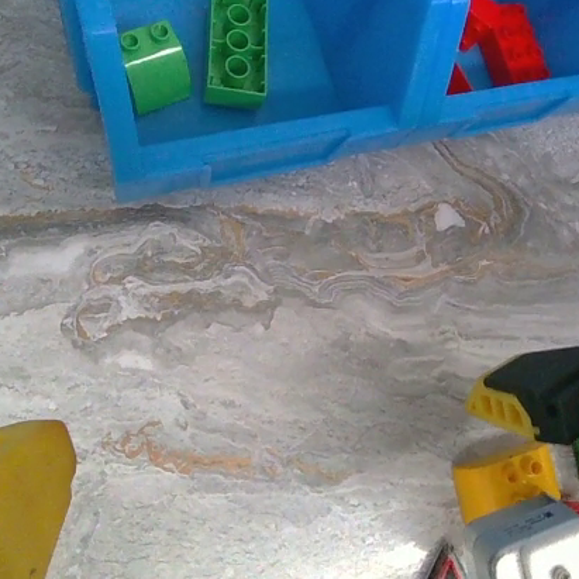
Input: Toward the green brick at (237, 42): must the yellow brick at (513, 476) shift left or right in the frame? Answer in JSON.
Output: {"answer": "left"}
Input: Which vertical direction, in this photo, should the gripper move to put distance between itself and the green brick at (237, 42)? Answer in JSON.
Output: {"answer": "down"}
